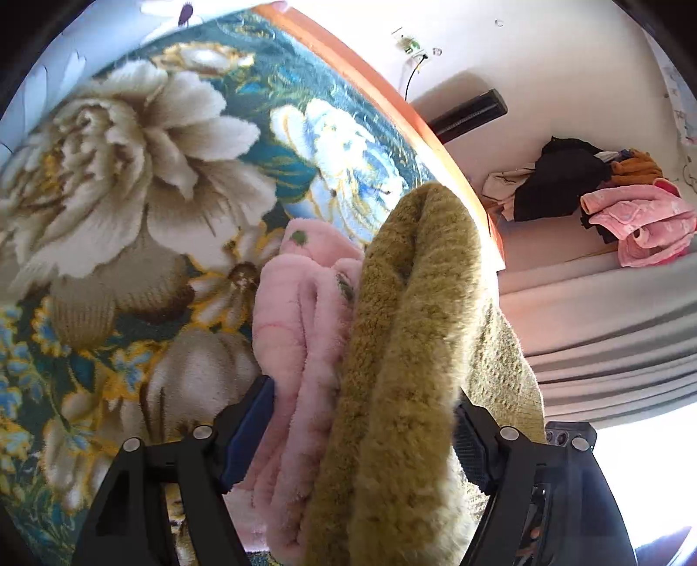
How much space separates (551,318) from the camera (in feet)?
3.048

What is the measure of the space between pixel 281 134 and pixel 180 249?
156 millimetres

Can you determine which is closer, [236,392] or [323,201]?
[236,392]

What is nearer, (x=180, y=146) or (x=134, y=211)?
(x=134, y=211)

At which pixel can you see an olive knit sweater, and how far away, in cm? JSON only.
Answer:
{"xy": [404, 348], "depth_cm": 9.4}

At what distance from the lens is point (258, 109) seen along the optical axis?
0.665ft

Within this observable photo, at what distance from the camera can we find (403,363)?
9.1cm

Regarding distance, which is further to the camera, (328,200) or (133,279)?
(328,200)

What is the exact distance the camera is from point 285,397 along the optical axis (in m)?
0.101

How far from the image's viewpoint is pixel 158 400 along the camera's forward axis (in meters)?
0.121

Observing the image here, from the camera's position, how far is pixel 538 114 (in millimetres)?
916

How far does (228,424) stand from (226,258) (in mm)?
129

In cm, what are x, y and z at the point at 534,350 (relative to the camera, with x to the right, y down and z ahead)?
(81.1, 20.3, 98.5)

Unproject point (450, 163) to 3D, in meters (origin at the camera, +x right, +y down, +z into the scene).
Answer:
(0.220, -0.319, 0.513)

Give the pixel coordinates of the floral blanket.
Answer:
(130,173)

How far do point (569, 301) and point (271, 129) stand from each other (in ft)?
3.976

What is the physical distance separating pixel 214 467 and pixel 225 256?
0.146 meters

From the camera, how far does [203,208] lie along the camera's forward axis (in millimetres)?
161

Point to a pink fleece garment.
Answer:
[301,330]

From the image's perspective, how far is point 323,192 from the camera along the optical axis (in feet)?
0.805
